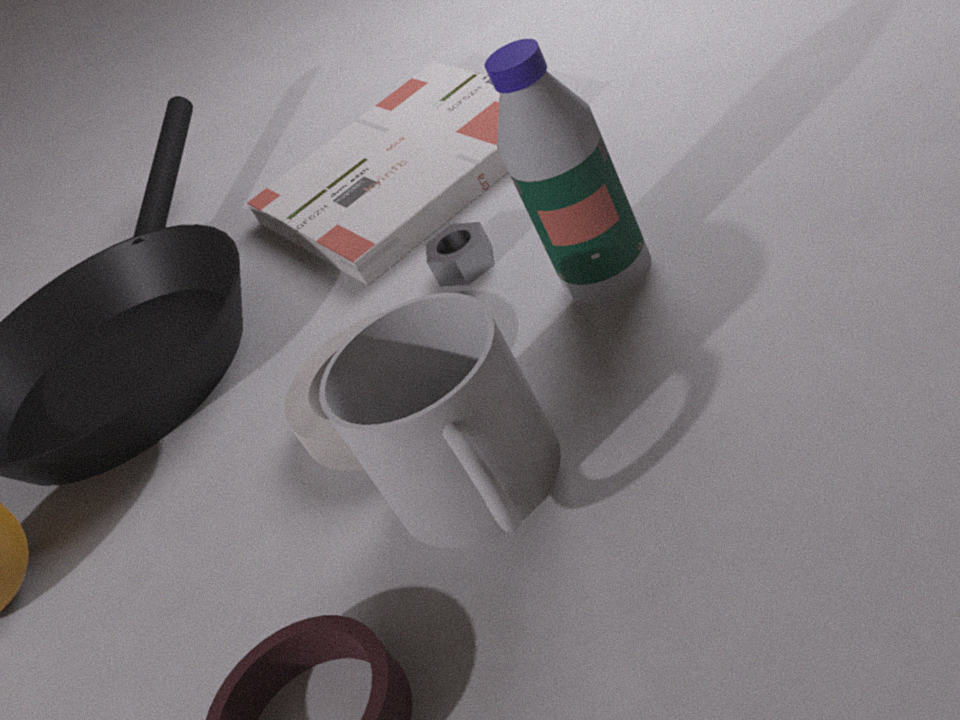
[INFO] camera depth of the nut near (460, 254): 719 millimeters.
[INFO] camera depth of the pan near (120, 339): 859 millimeters.
[INFO] camera depth of the bottle near (565, 178): 605 millimeters.
[INFO] camera depth of the point at (520, 479): 549 millimeters.
[INFO] camera depth of the point at (947, 383): 513 millimeters.
[INFO] camera depth of the box near (391, 174): 835 millimeters.
[INFO] viewer distance to the point at (131, 382): 805 millimeters.
[INFO] sensor-to-point at (122, 548) distance: 675 millimeters.
